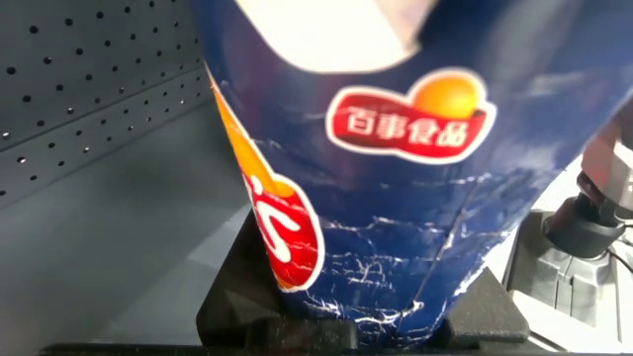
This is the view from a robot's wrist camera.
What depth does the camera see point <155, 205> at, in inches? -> 12.7 in
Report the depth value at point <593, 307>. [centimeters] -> 46.2 cm
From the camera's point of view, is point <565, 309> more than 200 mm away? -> yes
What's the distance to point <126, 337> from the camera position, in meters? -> 0.242 m
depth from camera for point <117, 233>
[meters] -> 0.294 m
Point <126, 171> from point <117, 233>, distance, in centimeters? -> 7.5 cm
